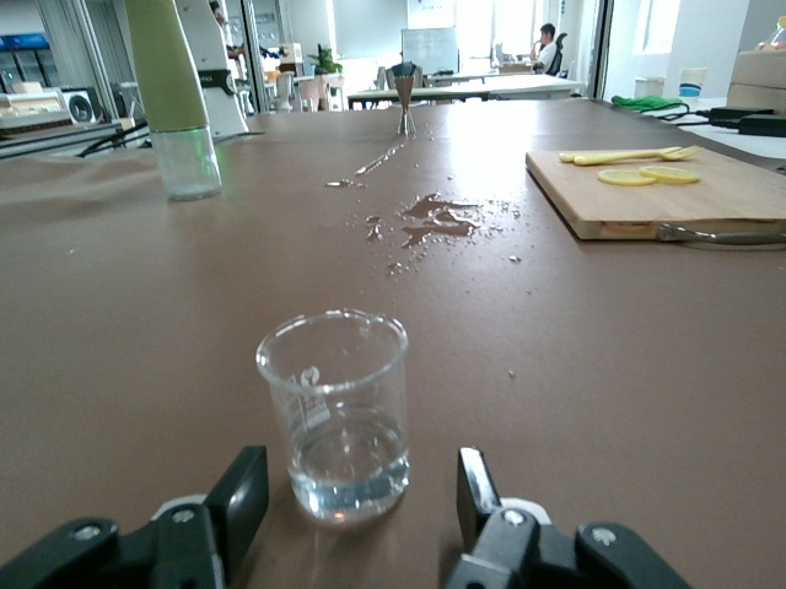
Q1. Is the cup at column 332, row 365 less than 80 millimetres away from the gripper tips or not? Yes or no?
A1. Yes.

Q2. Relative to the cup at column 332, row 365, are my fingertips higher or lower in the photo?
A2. Lower.

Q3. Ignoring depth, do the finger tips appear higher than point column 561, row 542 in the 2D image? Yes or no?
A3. Yes.

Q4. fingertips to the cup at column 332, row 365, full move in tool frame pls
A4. 16 millimetres left; 26 millimetres up; 44 millimetres forward.

